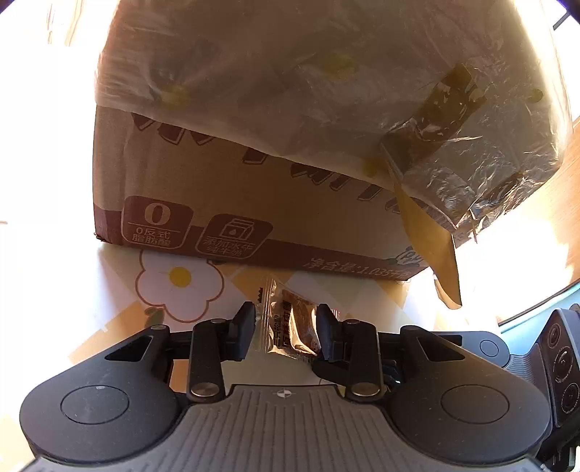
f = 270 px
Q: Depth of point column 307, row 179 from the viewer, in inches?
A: 4.2 inches.
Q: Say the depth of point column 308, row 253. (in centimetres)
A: 15.9 centimetres.
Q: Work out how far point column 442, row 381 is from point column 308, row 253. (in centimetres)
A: 11.1 centimetres.
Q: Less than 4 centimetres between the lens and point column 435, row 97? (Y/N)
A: N.
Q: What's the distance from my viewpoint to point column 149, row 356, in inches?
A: 2.8 inches.
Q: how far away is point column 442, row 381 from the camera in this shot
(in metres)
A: 0.057 metres.
